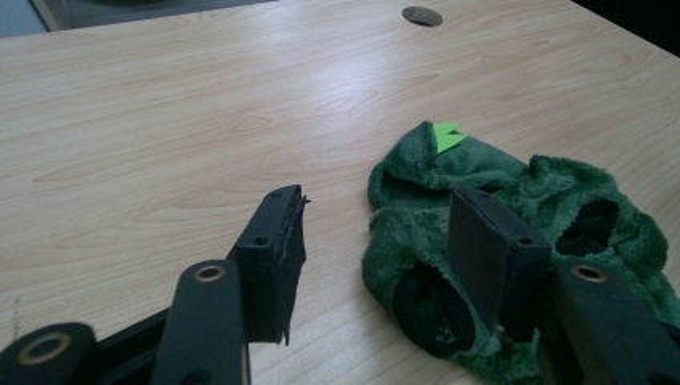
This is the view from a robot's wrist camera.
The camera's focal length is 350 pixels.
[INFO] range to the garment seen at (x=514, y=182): 9.2 in
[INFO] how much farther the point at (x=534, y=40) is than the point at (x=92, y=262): 8.4 in
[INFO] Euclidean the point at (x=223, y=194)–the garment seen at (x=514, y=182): 7.6 in
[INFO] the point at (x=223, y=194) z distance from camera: 8.9 in
